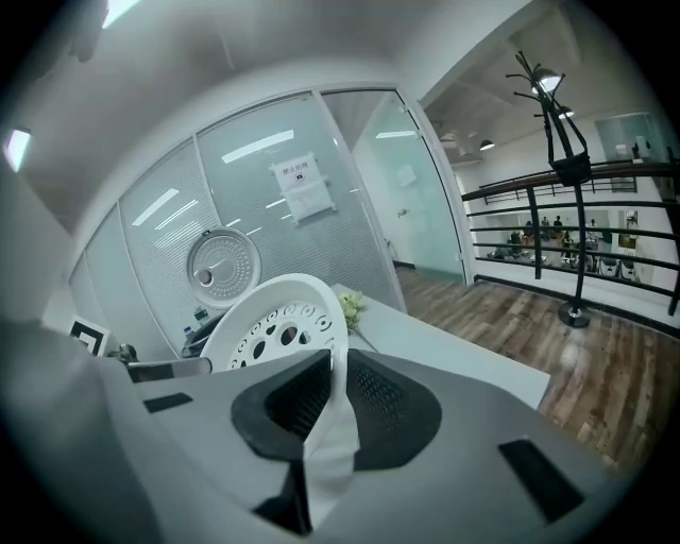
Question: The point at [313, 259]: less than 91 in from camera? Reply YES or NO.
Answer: YES

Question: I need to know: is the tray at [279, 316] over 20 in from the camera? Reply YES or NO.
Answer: NO

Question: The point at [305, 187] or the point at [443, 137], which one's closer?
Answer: the point at [305, 187]

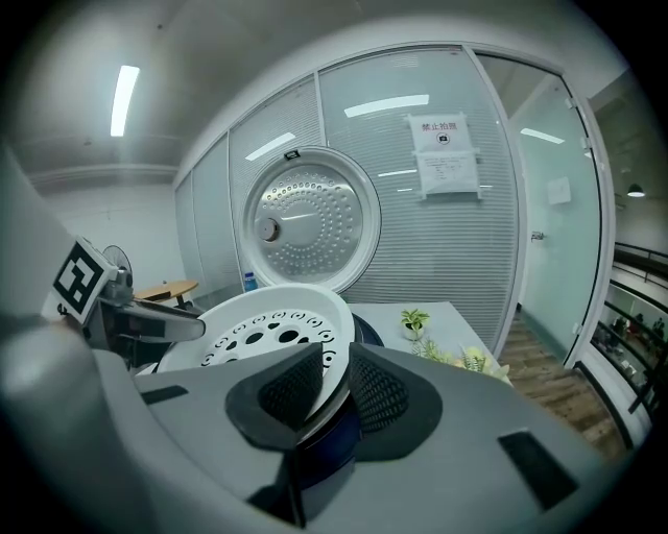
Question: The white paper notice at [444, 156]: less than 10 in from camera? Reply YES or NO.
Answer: NO

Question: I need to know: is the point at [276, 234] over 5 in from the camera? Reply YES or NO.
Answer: YES

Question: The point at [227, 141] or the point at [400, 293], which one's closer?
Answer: the point at [400, 293]

